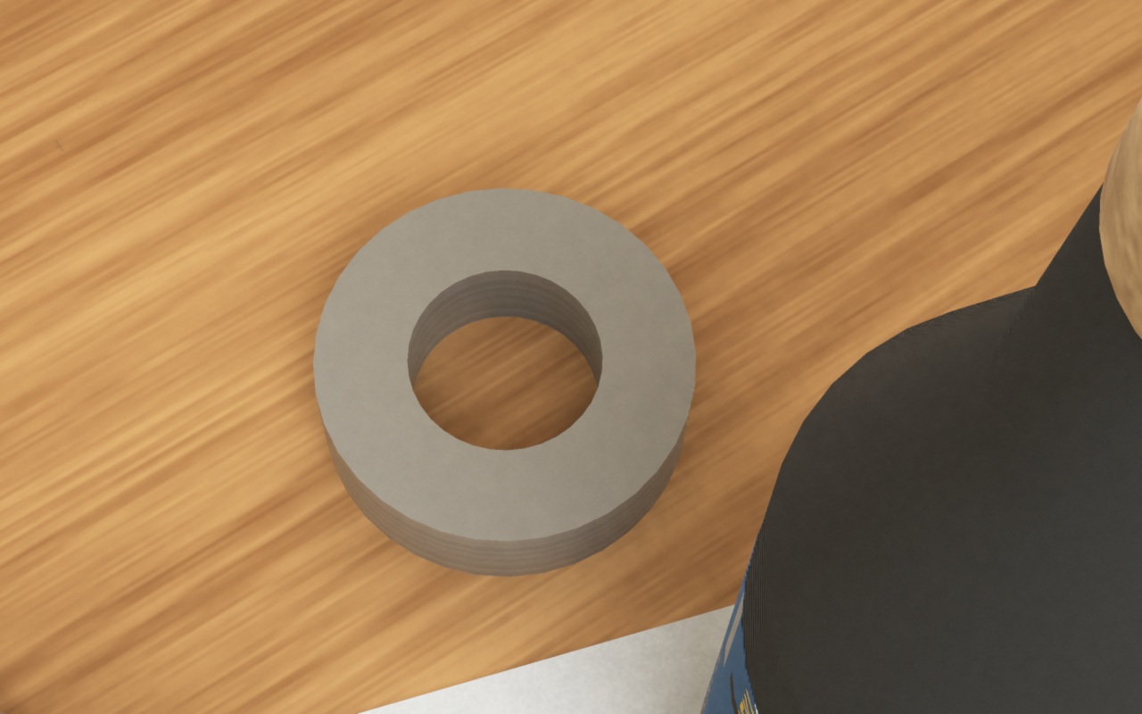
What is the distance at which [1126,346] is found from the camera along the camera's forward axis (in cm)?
14.9

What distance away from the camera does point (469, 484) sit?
0.347 metres

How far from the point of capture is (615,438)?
1.152 ft

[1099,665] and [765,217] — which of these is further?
[765,217]

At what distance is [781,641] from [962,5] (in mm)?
220

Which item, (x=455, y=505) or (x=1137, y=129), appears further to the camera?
(x=455, y=505)

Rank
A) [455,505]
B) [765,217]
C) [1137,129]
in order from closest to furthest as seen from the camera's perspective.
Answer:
[1137,129] → [455,505] → [765,217]

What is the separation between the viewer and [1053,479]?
169 mm

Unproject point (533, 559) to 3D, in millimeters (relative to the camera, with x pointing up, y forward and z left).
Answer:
(-33, 354, 6)

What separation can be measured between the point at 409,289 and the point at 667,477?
2.09 inches

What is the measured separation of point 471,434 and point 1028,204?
0.357 feet

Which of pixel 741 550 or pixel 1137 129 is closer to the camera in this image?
pixel 1137 129

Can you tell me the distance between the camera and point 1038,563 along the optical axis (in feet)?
0.587

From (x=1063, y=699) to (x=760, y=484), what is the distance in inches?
7.16

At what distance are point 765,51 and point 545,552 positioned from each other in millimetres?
109

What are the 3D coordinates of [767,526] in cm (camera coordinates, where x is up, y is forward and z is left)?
(-1.7, 22.0, -2.0)

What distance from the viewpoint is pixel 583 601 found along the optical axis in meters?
0.360

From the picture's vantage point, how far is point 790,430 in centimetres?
37.3

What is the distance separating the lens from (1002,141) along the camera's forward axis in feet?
1.298

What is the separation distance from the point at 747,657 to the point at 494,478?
0.117m

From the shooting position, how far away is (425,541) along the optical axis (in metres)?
0.353

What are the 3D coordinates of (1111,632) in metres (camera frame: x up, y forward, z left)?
(-0.023, 0.179, -0.045)

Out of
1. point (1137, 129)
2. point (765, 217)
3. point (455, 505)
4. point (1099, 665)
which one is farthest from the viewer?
point (765, 217)
